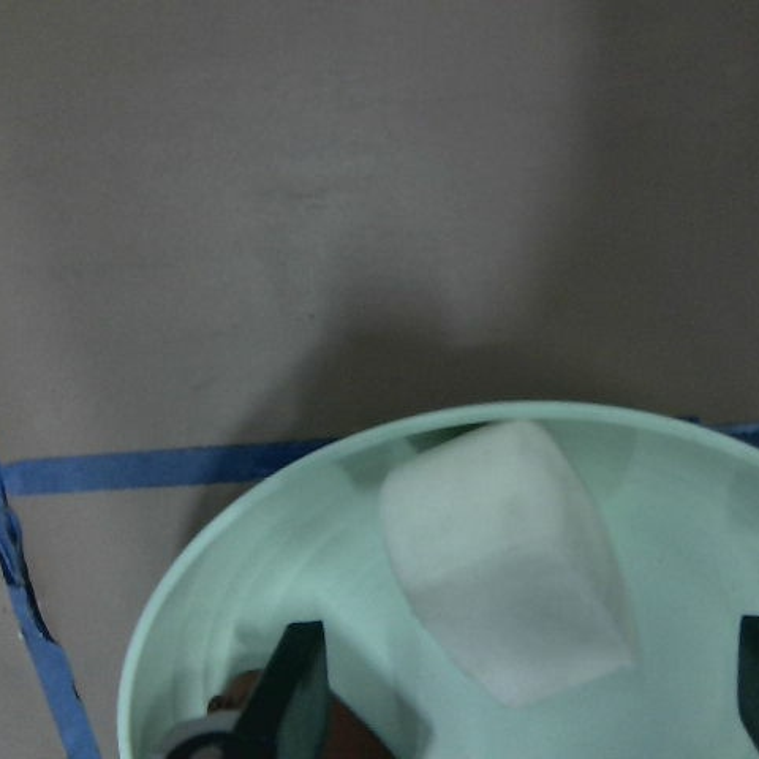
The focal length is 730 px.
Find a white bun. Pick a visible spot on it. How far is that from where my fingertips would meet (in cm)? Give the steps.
Where the fingertips would meet: at (527, 644), depth ≈ 16.0 cm
White bun: at (508, 576), depth ≈ 15.0 cm
Forward = object depth - fingertip depth = 15.0 - 16.0 = -1.0 cm
Right of the fingertips ≈ -0.5 cm
Down from the fingertips ≈ -1.8 cm
Straight-line distance = √(forward² + right² + down²) = √((-1.0)² + (-0.5)² + (-1.8)²) = 2.1 cm
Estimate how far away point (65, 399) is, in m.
0.172
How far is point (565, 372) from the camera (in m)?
0.171
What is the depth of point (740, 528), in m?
0.179
